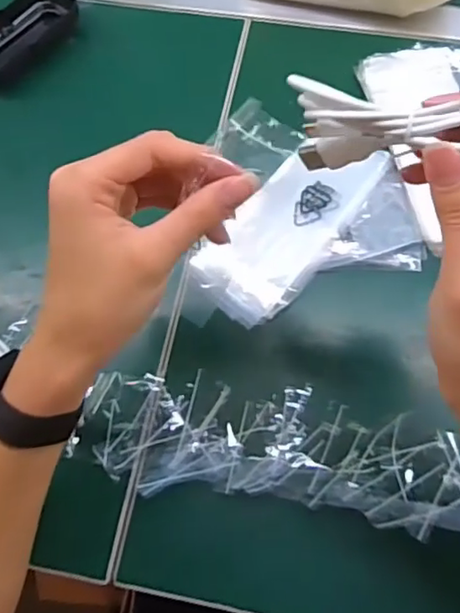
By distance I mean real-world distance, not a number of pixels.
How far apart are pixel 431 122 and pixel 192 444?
0.820 ft

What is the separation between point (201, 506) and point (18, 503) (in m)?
0.108

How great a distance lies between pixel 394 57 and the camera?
0.458 meters

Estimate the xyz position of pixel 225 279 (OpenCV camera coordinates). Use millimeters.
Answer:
(-3, -22, 414)

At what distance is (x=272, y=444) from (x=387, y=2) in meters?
0.371

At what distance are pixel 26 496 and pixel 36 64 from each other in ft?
1.177

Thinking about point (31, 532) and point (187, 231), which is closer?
point (187, 231)

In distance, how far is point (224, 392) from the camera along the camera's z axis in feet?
1.296

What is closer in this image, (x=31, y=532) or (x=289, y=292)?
(x=31, y=532)

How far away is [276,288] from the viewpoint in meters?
0.411

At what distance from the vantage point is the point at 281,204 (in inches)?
17.02

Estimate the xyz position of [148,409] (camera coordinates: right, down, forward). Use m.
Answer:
(-0.052, 0.062, 0.396)

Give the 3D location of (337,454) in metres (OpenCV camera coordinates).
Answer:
(0.067, 0.087, 0.381)

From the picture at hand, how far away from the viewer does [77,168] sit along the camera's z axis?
26.1 cm

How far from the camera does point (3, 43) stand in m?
0.497

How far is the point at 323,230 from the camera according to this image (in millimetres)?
422

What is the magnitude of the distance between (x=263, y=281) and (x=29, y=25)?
1.082 ft

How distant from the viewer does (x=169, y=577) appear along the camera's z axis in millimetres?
371

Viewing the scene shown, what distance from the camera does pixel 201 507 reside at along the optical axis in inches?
14.87

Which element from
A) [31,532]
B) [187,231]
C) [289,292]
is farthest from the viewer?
[289,292]

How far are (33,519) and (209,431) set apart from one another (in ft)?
0.358

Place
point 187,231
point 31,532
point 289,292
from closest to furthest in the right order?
1. point 187,231
2. point 31,532
3. point 289,292
